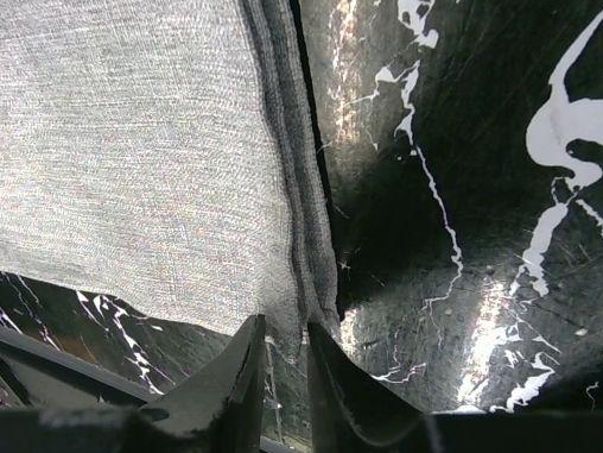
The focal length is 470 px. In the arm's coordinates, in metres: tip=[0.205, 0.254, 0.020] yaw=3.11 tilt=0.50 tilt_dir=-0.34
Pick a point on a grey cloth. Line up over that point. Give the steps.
Grey cloth: pixel (109, 139)
Where the gripper would land: (287, 328)
Error right in the picture ~ -0.060 m
Error up in the picture ~ 0.052 m
Picture right, in the arm's axes = (cos(yaw), sin(yaw)) = (cos(3.11), sin(3.11)) = (-1.000, 0.032)
Picture up, in the arm's axes = (-sin(yaw), cos(yaw)) = (-0.032, -1.000)
Move = error right * picture right + error up * picture up = -0.060 * (-1.000, 0.032) + 0.052 * (-0.032, -1.000) = (0.058, -0.054) m
Target = tip + move = (0.205, 0.254) + (0.058, -0.054) = (0.263, 0.200) m
Length of the move = sqrt(0.058**2 + (-0.054)**2) = 0.079 m
Lined up already (within 0.02 m)? 0.079 >= 0.02, so no
